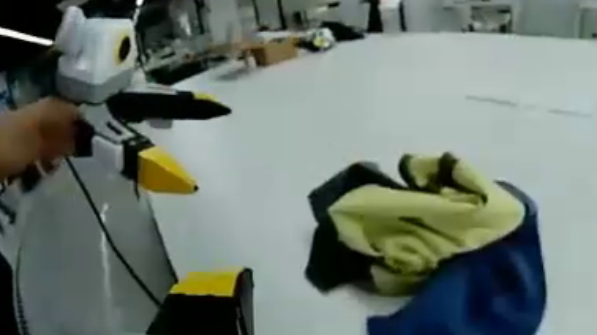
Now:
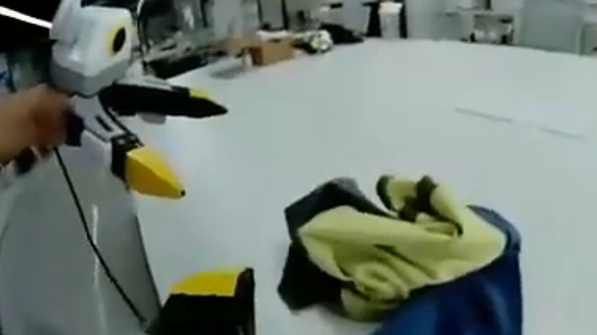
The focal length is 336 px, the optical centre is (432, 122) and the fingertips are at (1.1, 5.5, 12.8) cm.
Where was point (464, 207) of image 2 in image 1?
[485, 178]
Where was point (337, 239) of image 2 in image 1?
[366, 215]
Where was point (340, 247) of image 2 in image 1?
[369, 223]
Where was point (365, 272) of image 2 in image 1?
[395, 246]
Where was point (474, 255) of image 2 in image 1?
[497, 223]
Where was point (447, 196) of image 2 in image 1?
[468, 170]
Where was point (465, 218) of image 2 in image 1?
[488, 188]
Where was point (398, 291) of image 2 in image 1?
[427, 262]
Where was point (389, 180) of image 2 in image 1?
[411, 159]
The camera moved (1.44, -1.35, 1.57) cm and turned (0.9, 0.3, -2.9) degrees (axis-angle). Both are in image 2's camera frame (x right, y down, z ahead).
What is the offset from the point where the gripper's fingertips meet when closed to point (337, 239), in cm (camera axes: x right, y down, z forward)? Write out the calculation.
Same point in image 1: (366, 215)
Lens distortion: too large to triangulate
Depth by eye ≈ 22.7 cm
Right of the camera ≈ -7.0 cm
Down from the camera ≈ 8.5 cm
Offset = (right, down, depth) - fingertips = (-7.0, 8.5, 22.7) - (1.1, 5.5, 12.8) = (-8.1, 3.0, 9.9) cm
Between the fingers? no
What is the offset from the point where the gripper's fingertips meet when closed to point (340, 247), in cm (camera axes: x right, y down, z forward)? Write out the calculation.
Same point in image 1: (369, 223)
Lens distortion: too large to triangulate
Depth by eye ≈ 22.7 cm
Right of the camera ≈ -6.8 cm
Down from the camera ≈ 9.2 cm
Offset = (right, down, depth) - fingertips = (-6.8, 9.2, 22.7) - (1.1, 5.5, 12.8) = (-7.9, 3.7, 9.9) cm
Between the fingers? no
